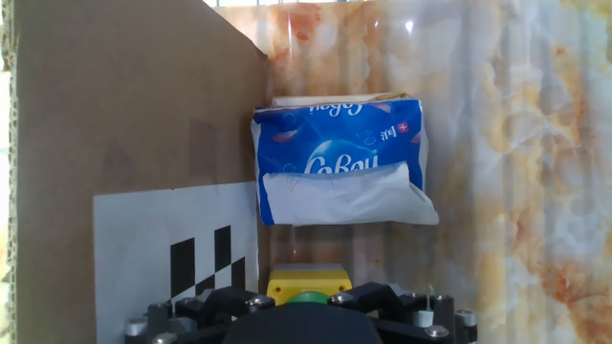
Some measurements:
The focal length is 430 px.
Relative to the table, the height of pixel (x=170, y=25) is 0.181 m.
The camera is 0.426 m above the table.
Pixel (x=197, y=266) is 0.156 m above the table.
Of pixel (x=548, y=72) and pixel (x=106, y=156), pixel (x=106, y=156) is higher.
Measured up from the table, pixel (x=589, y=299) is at 0.000 m.
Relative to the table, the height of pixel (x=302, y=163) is 0.085 m.
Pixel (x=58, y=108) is 0.265 m above the table.
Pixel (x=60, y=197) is 0.265 m above the table.
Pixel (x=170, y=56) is 0.183 m above the table.
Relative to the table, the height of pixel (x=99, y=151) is 0.243 m.
